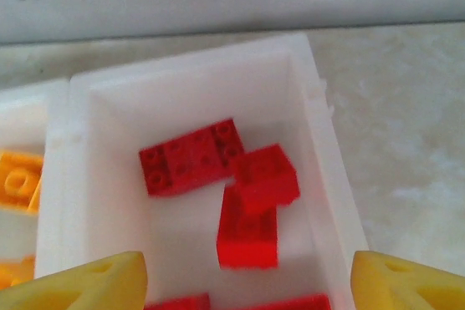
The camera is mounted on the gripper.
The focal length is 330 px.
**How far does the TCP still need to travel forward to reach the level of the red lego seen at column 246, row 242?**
Approx. 0.060 metres

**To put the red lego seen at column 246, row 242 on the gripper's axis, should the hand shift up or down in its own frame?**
Down

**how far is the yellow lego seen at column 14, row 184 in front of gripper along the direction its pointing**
Approx. 0.088 metres

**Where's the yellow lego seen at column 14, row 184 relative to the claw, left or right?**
Left

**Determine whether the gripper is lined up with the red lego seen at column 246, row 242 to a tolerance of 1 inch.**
No

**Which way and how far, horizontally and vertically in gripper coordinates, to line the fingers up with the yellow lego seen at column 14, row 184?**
Left: 0.132 metres; down: 0.028 metres

